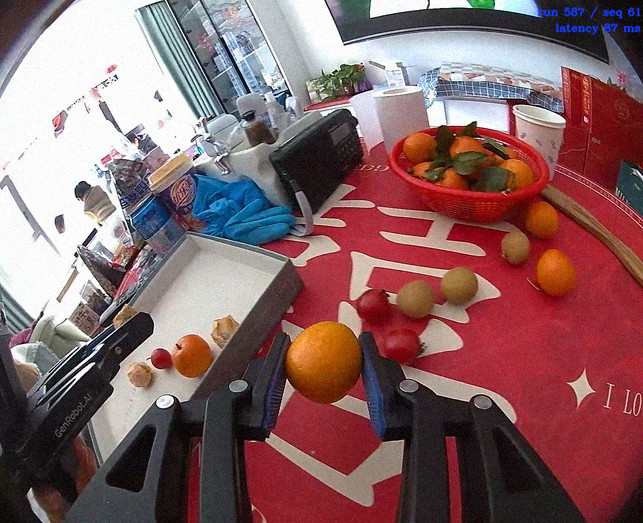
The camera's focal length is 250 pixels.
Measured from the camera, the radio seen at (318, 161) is two hundred seventy-one millimetres away.
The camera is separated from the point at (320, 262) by two hundred thirty-five millimetres.
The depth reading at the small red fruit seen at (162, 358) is one hundred ninety-eight millimetres.
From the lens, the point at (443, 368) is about one hundred thirty-six millimetres away.
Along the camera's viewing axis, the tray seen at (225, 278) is two hundred sixty-six millimetres out.
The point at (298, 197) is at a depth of two hundred thirty-six millimetres.
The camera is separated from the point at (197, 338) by one hundred eighty-eight millimetres.
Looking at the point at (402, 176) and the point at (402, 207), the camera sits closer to the point at (402, 176).
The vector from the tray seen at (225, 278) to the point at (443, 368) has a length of two hundred thirty-four millimetres.
